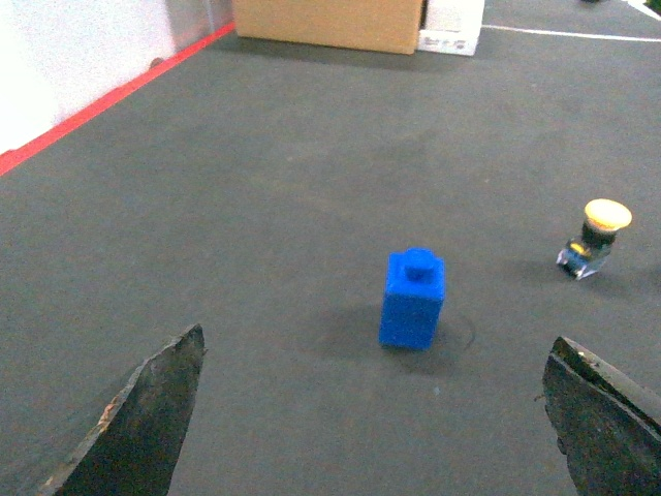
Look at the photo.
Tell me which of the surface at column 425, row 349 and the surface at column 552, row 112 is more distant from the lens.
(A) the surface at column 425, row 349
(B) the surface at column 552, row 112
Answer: B
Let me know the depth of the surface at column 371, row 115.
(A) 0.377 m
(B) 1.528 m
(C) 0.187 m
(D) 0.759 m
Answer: D
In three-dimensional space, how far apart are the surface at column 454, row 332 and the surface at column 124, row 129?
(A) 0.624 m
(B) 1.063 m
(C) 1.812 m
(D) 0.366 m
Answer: A
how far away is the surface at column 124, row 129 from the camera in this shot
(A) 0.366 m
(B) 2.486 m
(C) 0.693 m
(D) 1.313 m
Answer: C
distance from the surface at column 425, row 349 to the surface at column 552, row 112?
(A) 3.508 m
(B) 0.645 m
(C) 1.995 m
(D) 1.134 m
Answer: B
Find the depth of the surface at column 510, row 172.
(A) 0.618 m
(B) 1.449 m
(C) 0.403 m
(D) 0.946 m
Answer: A
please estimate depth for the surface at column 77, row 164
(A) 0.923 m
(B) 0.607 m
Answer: B
